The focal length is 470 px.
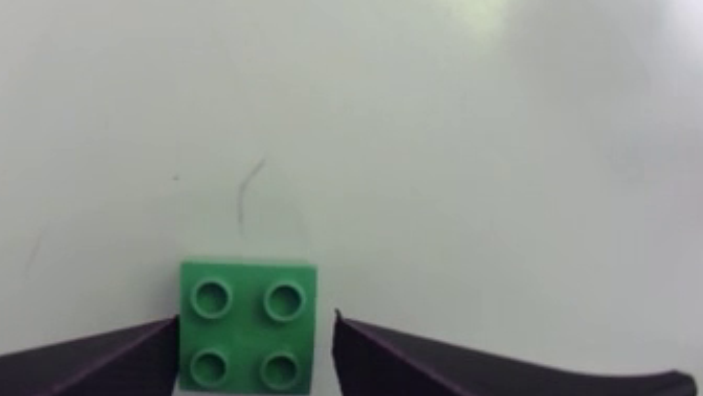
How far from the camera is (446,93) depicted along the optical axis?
136mm

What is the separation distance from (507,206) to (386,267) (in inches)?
1.65

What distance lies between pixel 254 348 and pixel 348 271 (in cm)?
3.6

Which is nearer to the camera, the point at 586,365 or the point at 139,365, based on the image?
the point at 139,365

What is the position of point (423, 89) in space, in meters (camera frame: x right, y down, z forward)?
(0.022, -0.031, 0.134)

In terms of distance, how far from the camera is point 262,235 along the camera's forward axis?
123 millimetres

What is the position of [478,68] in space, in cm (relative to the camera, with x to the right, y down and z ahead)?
(4.0, -3.9, 13.8)

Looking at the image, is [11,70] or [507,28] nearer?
[11,70]

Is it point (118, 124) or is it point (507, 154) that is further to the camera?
point (507, 154)

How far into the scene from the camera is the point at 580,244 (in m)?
0.143

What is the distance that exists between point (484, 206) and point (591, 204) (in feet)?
0.139

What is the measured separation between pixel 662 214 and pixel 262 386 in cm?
15.2

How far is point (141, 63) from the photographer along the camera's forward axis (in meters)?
0.119

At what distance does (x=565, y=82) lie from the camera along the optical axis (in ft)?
0.476

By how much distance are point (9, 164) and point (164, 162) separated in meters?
0.048

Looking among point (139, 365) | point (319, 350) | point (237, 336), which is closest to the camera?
point (139, 365)

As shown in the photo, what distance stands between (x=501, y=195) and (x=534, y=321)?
0.134 ft

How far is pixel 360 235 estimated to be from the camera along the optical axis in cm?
12.9

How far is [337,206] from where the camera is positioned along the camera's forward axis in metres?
0.128

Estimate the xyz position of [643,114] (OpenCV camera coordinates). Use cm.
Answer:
(11.2, -3.1, 15.3)

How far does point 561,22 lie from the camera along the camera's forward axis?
147 mm

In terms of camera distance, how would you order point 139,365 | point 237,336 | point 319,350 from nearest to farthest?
point 139,365 → point 237,336 → point 319,350

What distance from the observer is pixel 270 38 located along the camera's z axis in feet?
0.414
